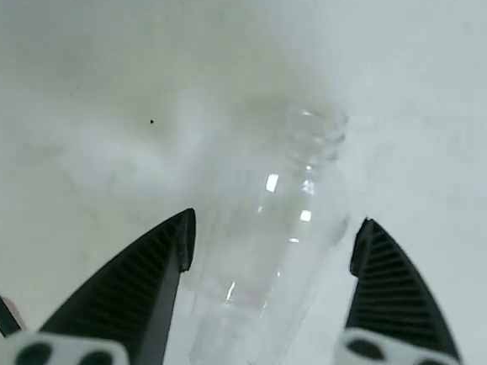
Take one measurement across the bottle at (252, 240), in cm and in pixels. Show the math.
Actual size ≈ 5.3 cm
Edges: (212, 232), (325, 256)
Size in pixels = √((325 - 212)² + (256 - 232)²) = 116 px
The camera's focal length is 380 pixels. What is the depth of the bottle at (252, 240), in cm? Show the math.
Depth = focal length × actual size / size in pixels = 380 × 5.3 / 116 = 17.4 cm
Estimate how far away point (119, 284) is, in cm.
9.9
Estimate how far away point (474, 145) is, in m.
0.150
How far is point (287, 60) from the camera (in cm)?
14.2
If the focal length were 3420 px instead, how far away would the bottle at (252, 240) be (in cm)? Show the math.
Depth = focal length × actual size / size in pixels = 3420 × 5.3 / 116 = 156.3 cm
